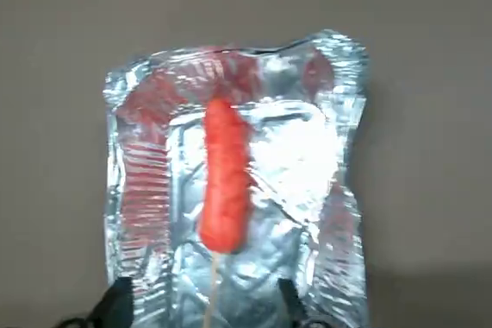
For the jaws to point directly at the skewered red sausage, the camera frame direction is up.
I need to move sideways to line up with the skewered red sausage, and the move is 1 cm to the right.
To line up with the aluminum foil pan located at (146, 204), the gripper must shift left.
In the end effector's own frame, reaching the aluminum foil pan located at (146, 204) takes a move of 4 cm to the left, 3 cm up and 7 cm forward.
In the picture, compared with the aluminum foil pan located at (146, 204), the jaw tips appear lower.
